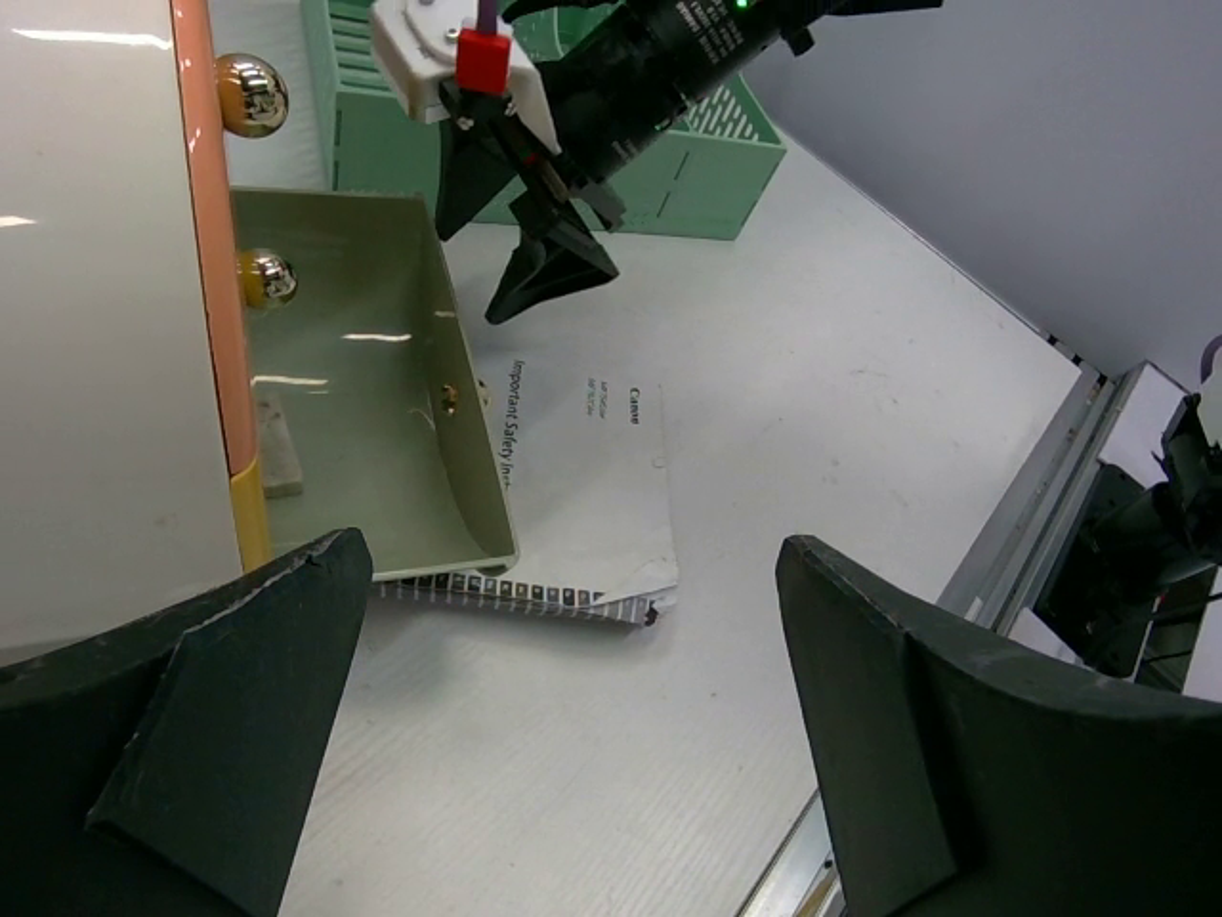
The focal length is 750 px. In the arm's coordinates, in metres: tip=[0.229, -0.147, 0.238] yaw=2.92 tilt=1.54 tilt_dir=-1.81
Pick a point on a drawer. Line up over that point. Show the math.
Drawer: pixel (361, 383)
Where the gripper would land: (425, 807)
Offset right in the picture ≈ -0.068 m
Offset up in the picture ≈ 0.216 m
Picture right, in the arm's axes = (cos(yaw), sin(yaw)) = (cos(2.92), sin(2.92)) = (-0.976, 0.220)
Picture up, in the arm's axes = (-sin(yaw), cos(yaw)) = (-0.220, -0.976)
Move = offset right × picture right + offset up × picture up = -0.068 × (-0.976, 0.220) + 0.216 × (-0.220, -0.976) = (0.019, -0.226) m
Target = tip + move = (0.229, -0.147) + (0.019, -0.226) = (0.248, -0.373) m
Length of the move = √(0.019² + (-0.226)²) = 0.227 m
Lined up to begin with (within 0.02 m)? 0.227 ≥ 0.02, so no
